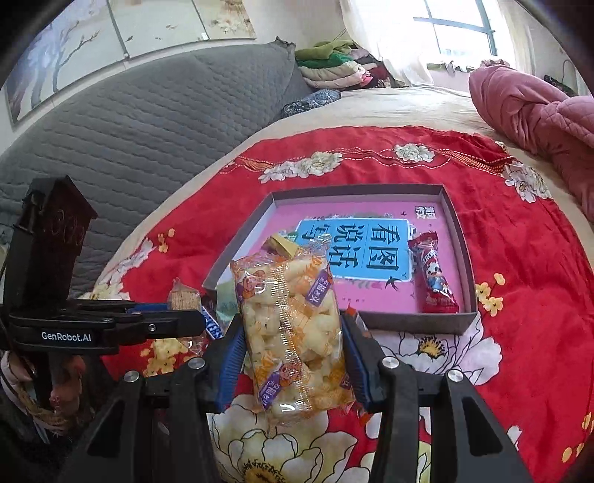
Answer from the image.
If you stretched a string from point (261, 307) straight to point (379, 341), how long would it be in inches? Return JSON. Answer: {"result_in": 5.6}
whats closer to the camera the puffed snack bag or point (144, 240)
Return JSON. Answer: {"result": "puffed snack bag"}
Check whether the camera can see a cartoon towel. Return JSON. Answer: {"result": false}
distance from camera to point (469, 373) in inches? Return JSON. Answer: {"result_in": 5.3}
